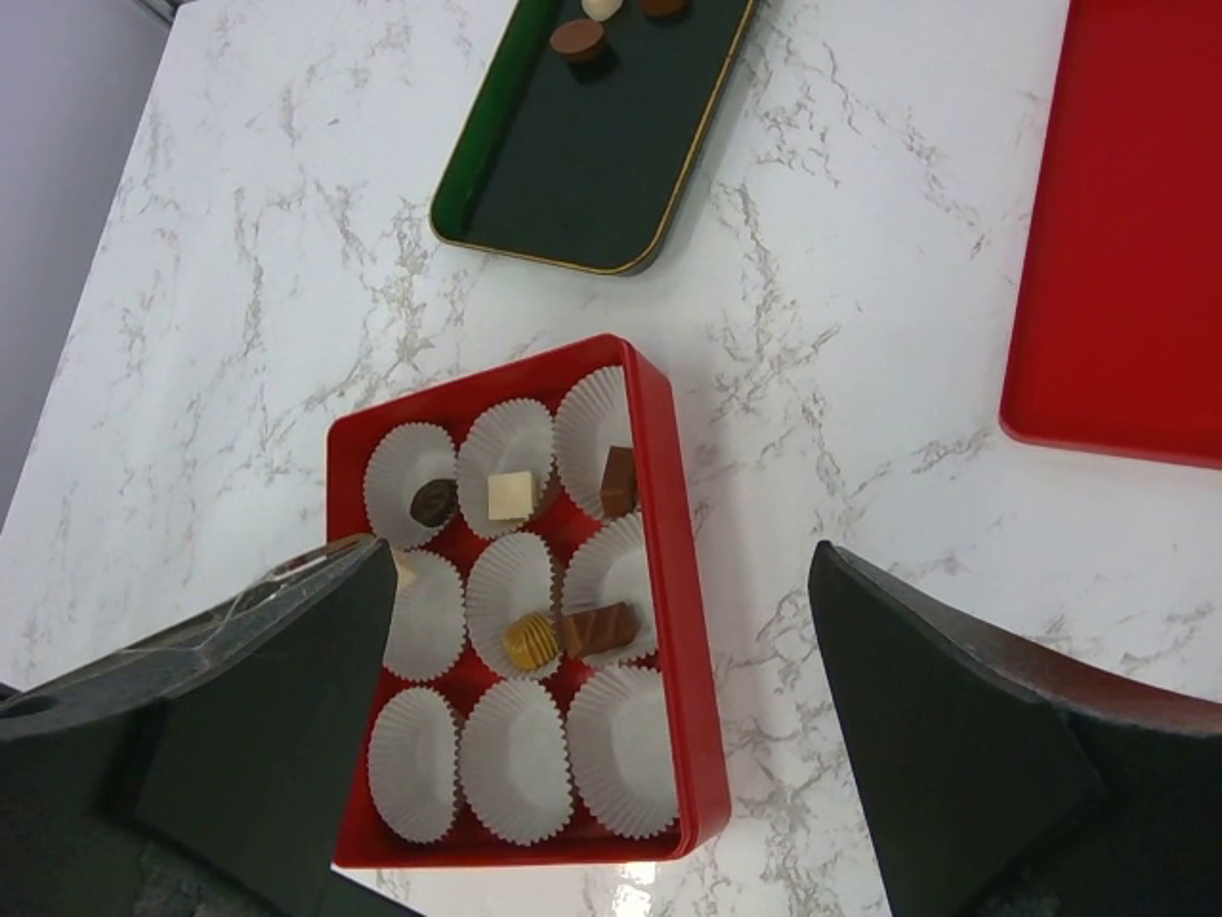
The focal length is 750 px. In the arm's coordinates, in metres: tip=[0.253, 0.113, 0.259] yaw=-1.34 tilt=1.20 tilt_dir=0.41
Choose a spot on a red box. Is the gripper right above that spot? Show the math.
Red box: pixel (545, 377)
Where the gripper would land: (820, 637)
Offset right in the image ≈ -0.130 m
Offset up in the image ≈ 0.145 m
Image right, in the arm's axes = (cos(yaw), sin(yaw)) = (cos(-1.34), sin(-1.34)) = (0.229, -0.973)
Image up, in the arm's axes = (-sin(yaw), cos(yaw)) = (0.973, 0.229)
Move = offset right * image right + offset up * image up = -0.130 * (0.229, -0.973) + 0.145 * (0.973, 0.229) = (0.111, 0.160) m
New position = tip + move = (0.253, 0.113) + (0.111, 0.160) = (0.364, 0.273) m
Distance to move = sqrt(0.111^2 + 0.160^2) = 0.195 m
Lined up (within 0.02 m)? 0.195 >= 0.02, so no
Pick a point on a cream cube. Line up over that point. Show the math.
Cream cube: pixel (510, 491)
Where the gripper would land: (820, 637)
Offset right in the image ≈ -0.164 m
Offset up in the image ≈ 0.087 m
Image right, in the arm's axes = (cos(yaw), sin(yaw)) = (cos(-1.34), sin(-1.34)) = (0.229, -0.973)
Image up, in the arm's axes = (-sin(yaw), cos(yaw)) = (0.973, 0.229)
Move = offset right * image right + offset up * image up = -0.164 * (0.229, -0.973) + 0.087 * (0.973, 0.229) = (0.047, 0.179) m
New position = tip + move = (0.253, 0.113) + (0.047, 0.179) = (0.300, 0.292) m
Distance to move = sqrt(0.047^2 + 0.179^2) = 0.185 m
Lined up before the move (within 0.02 m)? 0.185 >= 0.02, so no
